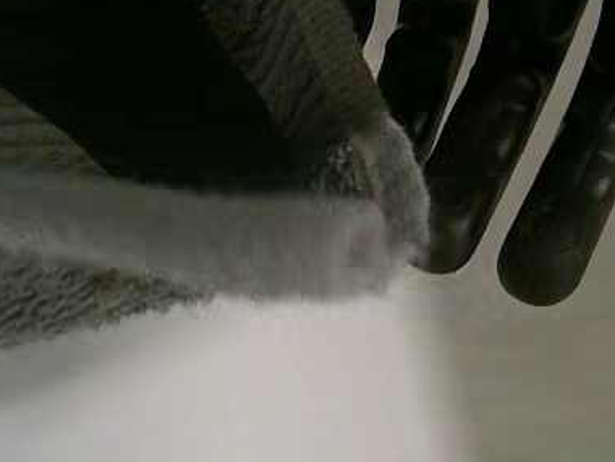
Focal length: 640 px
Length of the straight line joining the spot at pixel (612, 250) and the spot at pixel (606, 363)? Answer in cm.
10.6

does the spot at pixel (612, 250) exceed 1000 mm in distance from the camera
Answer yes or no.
no

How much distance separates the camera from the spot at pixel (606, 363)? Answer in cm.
56.1

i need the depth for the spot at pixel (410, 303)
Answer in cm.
53.1

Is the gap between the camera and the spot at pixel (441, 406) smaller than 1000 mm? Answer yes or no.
yes

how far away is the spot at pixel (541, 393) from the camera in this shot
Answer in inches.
23.5

